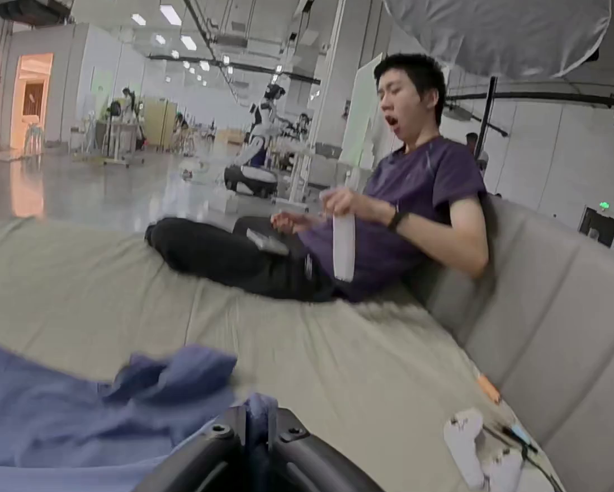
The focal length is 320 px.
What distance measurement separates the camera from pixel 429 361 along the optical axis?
23.61 inches

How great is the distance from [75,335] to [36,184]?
406.9 centimetres

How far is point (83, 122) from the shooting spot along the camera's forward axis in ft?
17.18

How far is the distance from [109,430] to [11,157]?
6.82 meters

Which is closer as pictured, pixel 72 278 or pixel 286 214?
pixel 72 278

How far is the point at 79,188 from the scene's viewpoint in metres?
3.12

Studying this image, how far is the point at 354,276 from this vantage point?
0.78 metres

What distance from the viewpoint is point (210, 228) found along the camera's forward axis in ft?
2.39

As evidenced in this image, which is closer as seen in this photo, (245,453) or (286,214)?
(245,453)

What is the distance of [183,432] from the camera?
1.027 ft

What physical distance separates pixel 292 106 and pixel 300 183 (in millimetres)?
3043

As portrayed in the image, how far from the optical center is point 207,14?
584.8 cm

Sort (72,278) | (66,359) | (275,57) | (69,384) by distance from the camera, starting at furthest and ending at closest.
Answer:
(275,57)
(72,278)
(66,359)
(69,384)

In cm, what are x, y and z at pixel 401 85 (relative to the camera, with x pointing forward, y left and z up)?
(77.7, -26.5, 43.2)

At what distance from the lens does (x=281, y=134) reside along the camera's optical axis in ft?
13.53

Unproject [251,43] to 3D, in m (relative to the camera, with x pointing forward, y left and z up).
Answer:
(6.362, 1.097, 4.706)

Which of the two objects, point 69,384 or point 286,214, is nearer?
point 69,384

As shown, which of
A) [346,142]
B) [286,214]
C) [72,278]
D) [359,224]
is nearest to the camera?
[72,278]

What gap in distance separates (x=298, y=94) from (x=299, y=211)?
3.97 m

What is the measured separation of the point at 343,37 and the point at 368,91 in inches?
91.87

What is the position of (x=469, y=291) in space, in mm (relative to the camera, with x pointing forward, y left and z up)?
(699, -392, -99)

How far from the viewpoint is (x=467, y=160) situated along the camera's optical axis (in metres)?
0.68

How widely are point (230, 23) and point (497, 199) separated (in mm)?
7641
